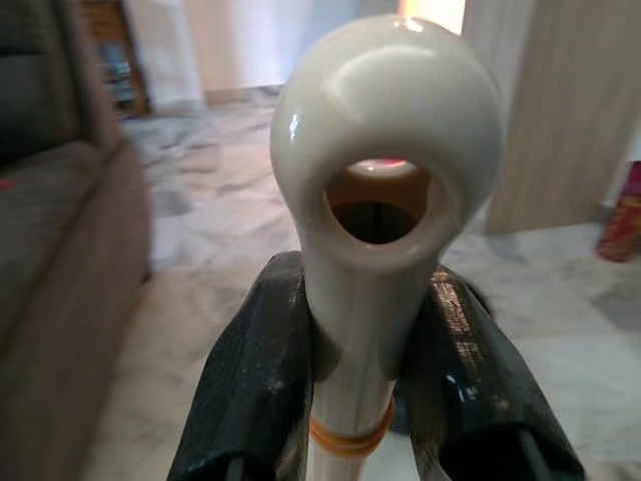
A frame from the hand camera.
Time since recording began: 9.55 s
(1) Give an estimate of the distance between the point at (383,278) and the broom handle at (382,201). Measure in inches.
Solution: Roughly 0.5 in
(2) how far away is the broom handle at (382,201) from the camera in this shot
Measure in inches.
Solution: Roughly 2.6 in
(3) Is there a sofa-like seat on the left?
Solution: Yes, there is.
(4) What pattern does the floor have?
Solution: The floor has a marbled pattern with veins and patches.
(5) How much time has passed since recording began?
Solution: 9.55 seconds have passed since recording began.
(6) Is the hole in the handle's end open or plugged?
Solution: The hole in the handle's end is open.
